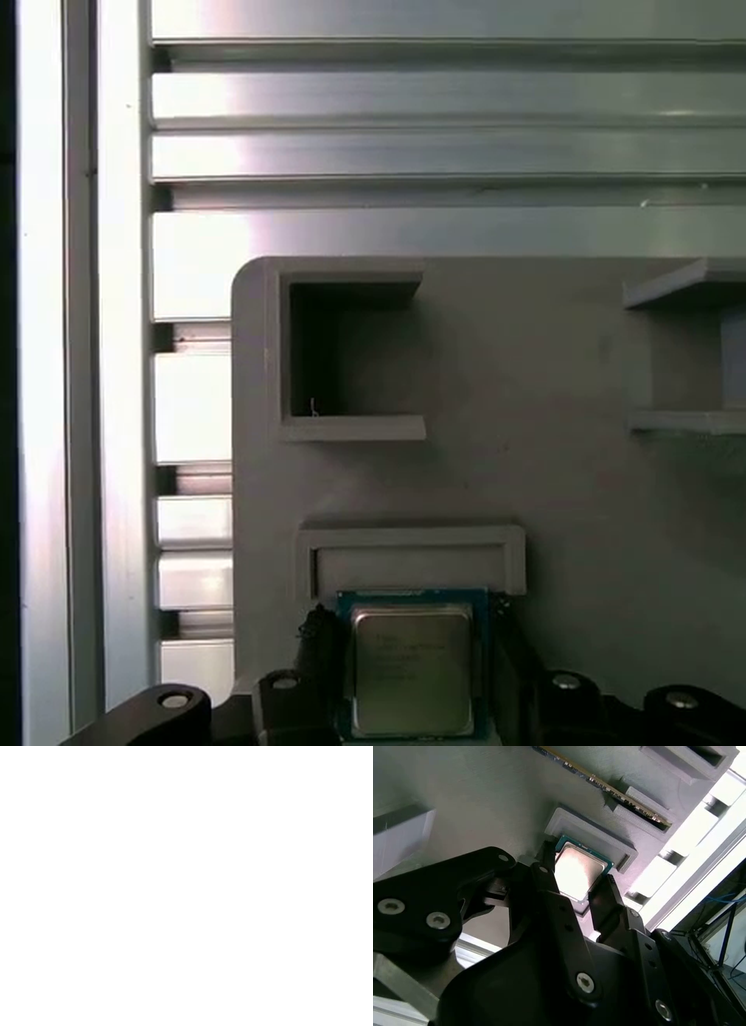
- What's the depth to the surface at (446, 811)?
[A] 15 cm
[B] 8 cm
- A
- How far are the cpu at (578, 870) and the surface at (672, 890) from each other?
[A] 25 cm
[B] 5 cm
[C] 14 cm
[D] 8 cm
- D
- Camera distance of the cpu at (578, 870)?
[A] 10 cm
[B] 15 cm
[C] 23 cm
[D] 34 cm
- B
